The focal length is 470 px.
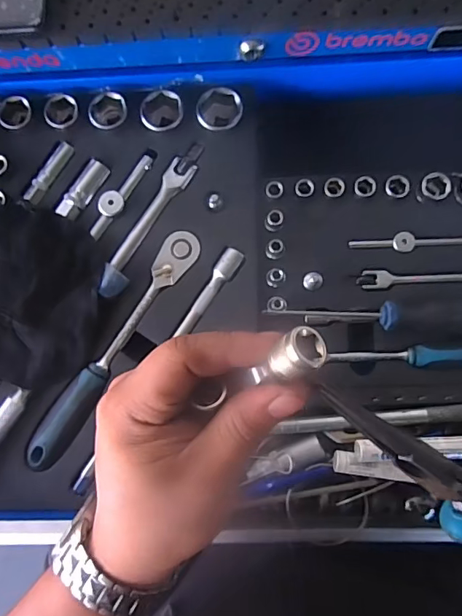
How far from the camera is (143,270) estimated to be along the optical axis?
413 mm

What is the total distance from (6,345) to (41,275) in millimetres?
69

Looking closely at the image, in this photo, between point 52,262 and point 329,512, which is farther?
point 52,262

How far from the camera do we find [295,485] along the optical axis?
34.2 cm

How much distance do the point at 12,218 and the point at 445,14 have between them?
38.3cm

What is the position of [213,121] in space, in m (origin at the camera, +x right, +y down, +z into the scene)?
(-0.018, -0.176, 0.451)

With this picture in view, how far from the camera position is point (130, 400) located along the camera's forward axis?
0.20 m

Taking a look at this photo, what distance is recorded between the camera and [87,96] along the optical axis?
43.0cm

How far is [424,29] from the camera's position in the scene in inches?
14.98

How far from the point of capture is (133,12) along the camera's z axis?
36.4 cm

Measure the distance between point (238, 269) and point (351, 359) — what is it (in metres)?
0.12

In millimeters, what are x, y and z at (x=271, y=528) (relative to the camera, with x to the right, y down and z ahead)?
(29, 162, 340)

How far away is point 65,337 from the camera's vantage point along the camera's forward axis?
1.295 feet

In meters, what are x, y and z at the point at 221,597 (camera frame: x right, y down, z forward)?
(-0.008, 0.229, 0.363)

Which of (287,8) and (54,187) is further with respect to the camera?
(54,187)

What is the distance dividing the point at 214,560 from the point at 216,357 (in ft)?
0.91

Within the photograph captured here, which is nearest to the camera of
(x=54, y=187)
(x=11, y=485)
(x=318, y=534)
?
(x=318, y=534)

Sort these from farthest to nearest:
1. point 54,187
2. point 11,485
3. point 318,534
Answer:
point 54,187 > point 11,485 > point 318,534

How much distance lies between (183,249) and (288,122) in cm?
14.9

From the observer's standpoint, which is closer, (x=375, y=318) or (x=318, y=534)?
(x=318, y=534)

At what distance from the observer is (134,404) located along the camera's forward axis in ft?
0.64

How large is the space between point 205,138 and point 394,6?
6.90 inches

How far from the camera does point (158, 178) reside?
16.94 inches
